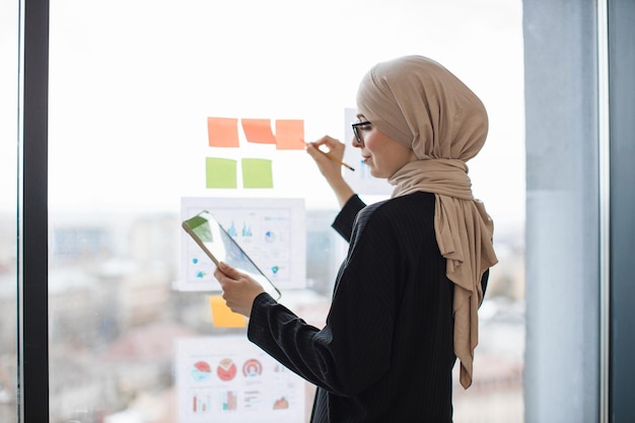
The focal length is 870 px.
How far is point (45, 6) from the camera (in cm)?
192.3
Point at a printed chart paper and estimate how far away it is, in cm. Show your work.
Location: (253, 236)
Opposite edges: (181, 244), (305, 235)
Size in pixels = √((305 - 181)² + (244 - 235)²) = 124 px
Real size ≈ 30.0 cm
Distance from the camera = focal length × real size / size in pixels = 870 × 30.0 / 124 = 210.5 cm
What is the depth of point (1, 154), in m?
1.881
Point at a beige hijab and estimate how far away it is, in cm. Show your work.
Location: (439, 171)
Opposite edges: (409, 56), (470, 381)
Size in pixels = √((470 - 409)² + (381 - 56)²) = 331 px
Real size ≈ 60.4 cm
Distance from the camera = focal length × real size / size in pixels = 870 × 60.4 / 331 = 158.8 cm
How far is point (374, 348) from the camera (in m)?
1.495
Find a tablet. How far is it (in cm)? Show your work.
Location: (224, 249)
Opposite edges: (189, 218), (279, 295)
Size in pixels = √((279 - 189)² + (295 - 218)²) = 118 px
Real size ≈ 24.5 cm
Distance from the camera = focal length × real size / size in pixels = 870 × 24.5 / 118 = 180.6 cm
